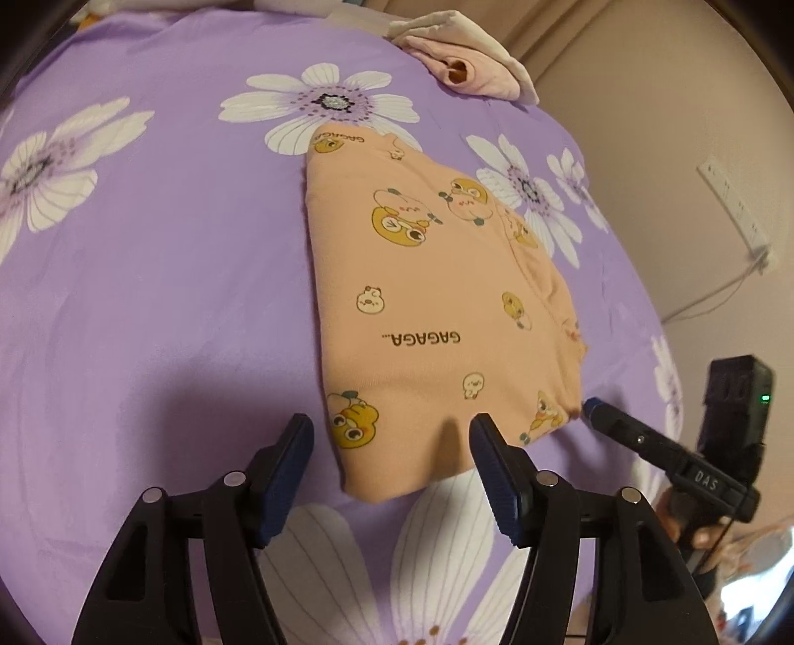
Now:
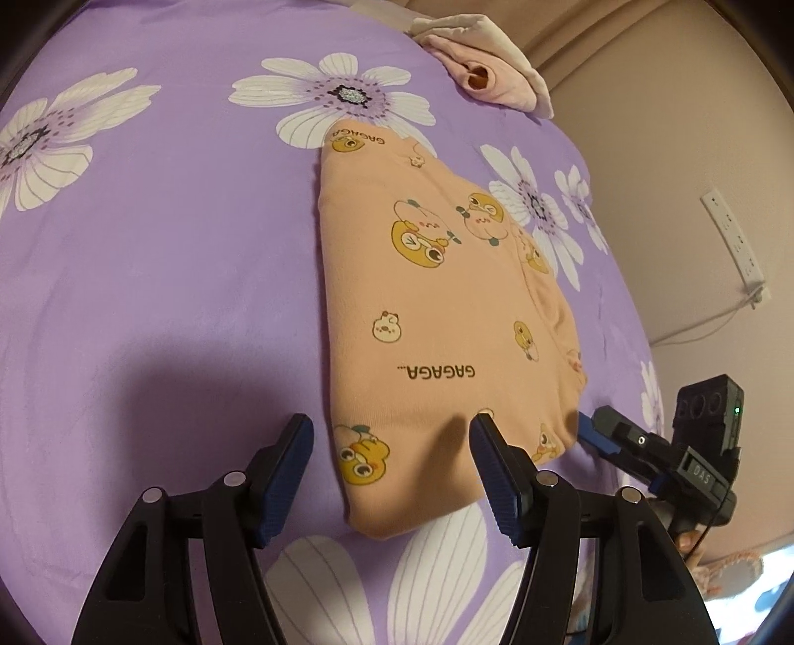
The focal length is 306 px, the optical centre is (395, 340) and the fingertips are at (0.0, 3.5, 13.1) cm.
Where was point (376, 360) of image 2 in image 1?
[361, 330]
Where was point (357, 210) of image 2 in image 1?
[339, 202]
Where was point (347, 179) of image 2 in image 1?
[330, 176]
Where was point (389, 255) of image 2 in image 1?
[370, 238]
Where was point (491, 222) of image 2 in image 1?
[475, 203]
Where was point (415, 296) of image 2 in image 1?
[397, 272]
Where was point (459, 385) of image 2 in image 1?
[445, 351]
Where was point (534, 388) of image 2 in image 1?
[528, 356]
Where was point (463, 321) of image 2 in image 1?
[447, 293]
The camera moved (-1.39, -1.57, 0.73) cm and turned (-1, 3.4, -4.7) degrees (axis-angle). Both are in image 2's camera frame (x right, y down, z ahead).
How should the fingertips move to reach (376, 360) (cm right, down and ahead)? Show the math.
Match in image 1: (361, 330)
Lens distortion: small
With the camera's turn undone = (361, 330) rotated by (1, -3.4, 4.7) degrees = (344, 321)
Parallax in y = 321 - 360 = -39 px
Pixels from centre = 321 - 340 = -19 px
Depth = (focal length * move down - pixels from centre * move ahead) / parallax = (306 * (-1.57) - (-19) * 0.73) / (-39) = (-480.42 - (-13.87)) / (-39) = -466.55 / (-39) = 12.0 cm
Right of the camera = (x - centre x) * depth / focal length = (376 - 395) * 12.0 / 306 = -0.7 cm
Down from the camera = (y - centre y) * depth / focal length = (360 - 340) * 12.0 / 306 = 0.8 cm
From the fingertips = (right, down, depth) - fingertips = (-0.7, 0.8, 12.0) - (0.0, 3.5, 13.1) = (-0.7, -2.7, -1.1) cm
Between the fingers? no
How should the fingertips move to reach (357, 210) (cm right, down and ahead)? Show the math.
Match in image 1: (339, 202)
Lens distortion: small
With the camera's turn undone = (339, 202) rotated by (1, -3.4, 4.7) degrees = (332, 189)
Parallax in x = 332 - 357 = -25 px
Pixels from centre = 332 - 395 = -63 px
Depth = (focal length * move right - pixels from centre * move ahead) / parallax = (306 * (-1.39) - (-63) * 0.73) / (-25) = (-425.34 - (-45.99)) / (-25) = -379.35 / (-25) = 15.2 cm
Right of the camera: about -2.1 cm
Down from the camera: about -7.0 cm
From the fingertips = (right, down, depth) - fingertips = (-2.1, -7.0, 15.2) - (0.0, 3.5, 13.1) = (-2.1, -10.5, 2.1) cm
Between the fingers? no
